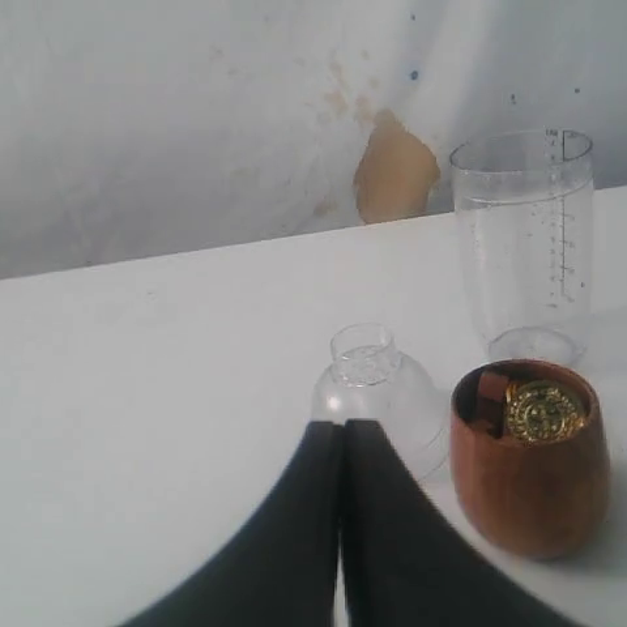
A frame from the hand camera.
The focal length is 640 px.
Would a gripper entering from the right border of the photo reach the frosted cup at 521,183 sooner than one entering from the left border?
Yes.
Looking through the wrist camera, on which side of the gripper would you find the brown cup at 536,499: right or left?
Right.
